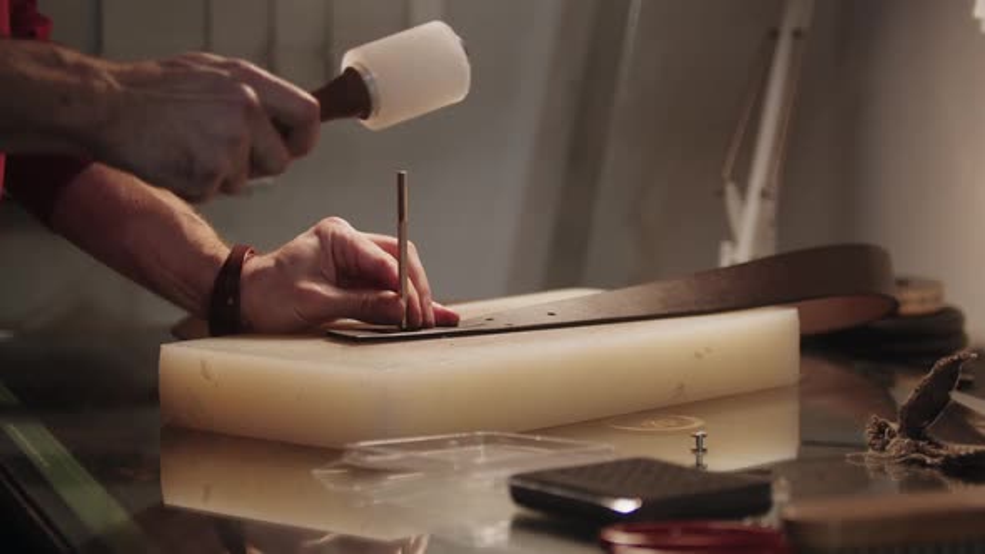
estimated depth of the white cutting block seen at (471, 376) ... 99.6 cm
the white cutting block seen at (471, 376) longest visible dimension ... 29.0 cm
